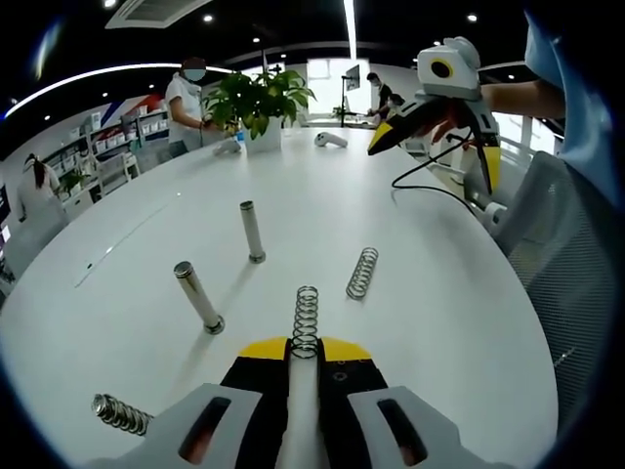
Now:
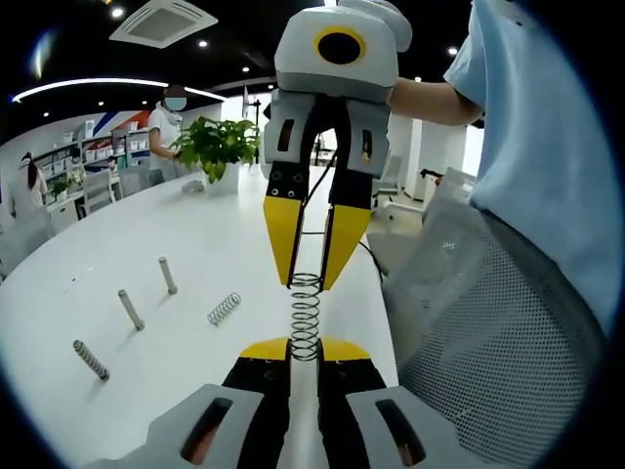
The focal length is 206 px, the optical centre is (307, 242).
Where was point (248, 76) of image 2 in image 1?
[259, 47]
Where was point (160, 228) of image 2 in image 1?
[202, 187]
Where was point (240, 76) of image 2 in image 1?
[252, 48]
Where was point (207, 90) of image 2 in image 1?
[217, 65]
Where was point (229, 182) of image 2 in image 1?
[272, 138]
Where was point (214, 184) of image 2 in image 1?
[256, 140]
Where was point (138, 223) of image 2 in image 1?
[169, 188]
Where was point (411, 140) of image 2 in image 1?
hidden
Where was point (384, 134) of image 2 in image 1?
moved
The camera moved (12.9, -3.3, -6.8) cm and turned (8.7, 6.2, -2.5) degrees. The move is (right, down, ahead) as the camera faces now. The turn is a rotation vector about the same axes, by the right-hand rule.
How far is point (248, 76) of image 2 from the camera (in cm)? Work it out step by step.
In image 1: (259, 47)
Lens distortion: too large to triangulate
Depth by eye: about 377.9 cm
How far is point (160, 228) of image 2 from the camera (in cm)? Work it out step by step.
In image 1: (202, 187)
Lens distortion: too large to triangulate
Depth by eye: about 45.6 cm
